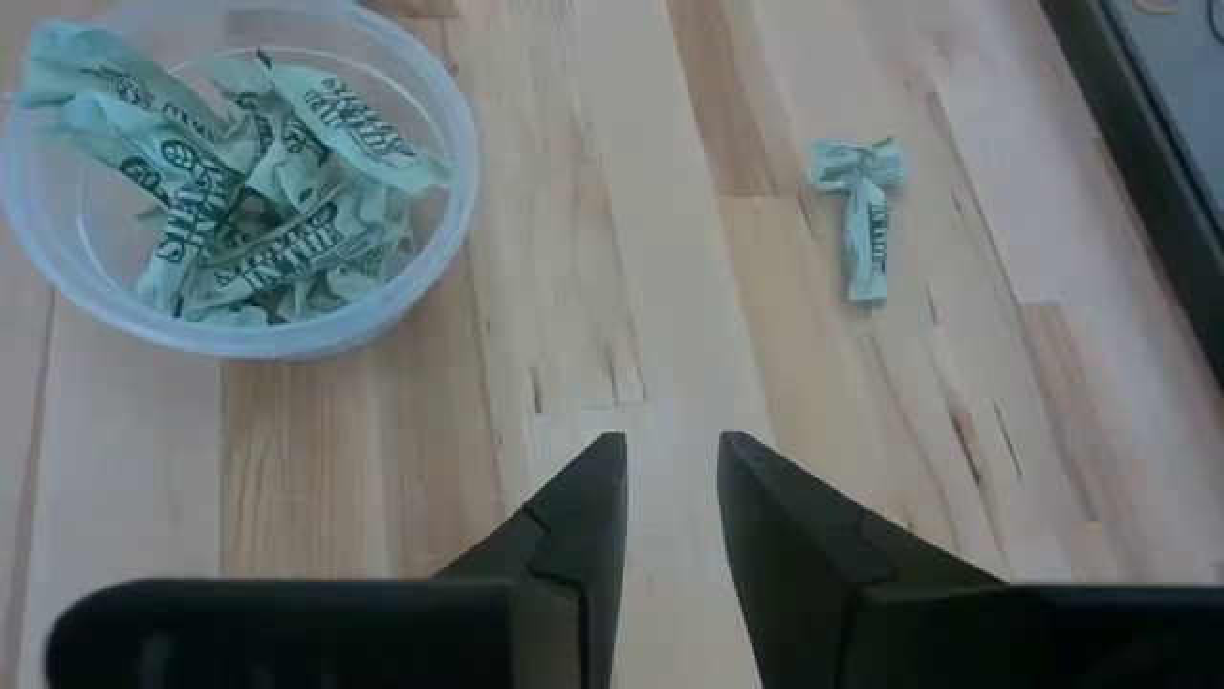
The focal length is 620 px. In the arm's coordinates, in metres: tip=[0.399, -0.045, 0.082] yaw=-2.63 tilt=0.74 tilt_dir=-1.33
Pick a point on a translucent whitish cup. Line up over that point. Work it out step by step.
Translucent whitish cup: pixel (73, 203)
Going straight down, the gripper lands at: (576, 507)
Offset right in the picture ≈ -0.131 m
Offset up in the picture ≈ 0.061 m
Picture right, in the arm's axes = (cos(yaw), sin(yaw)) = (cos(-2.63), sin(-2.63)) = (-0.872, -0.490)
Picture up, in the arm's axes = (-sin(yaw), cos(yaw)) = (0.490, -0.872)
Move = offset right × picture right + offset up × picture up = -0.131 × (-0.872, -0.490) + 0.061 × (0.490, -0.872) = (0.144, 0.011) m
New position = tip + move = (0.399, -0.045) + (0.144, 0.011) = (0.543, -0.034) m
Distance to move = √(0.144² + 0.011²) = 0.144 m
Already lined up (within 0.02 m)? 0.144 ≥ 0.02, so no
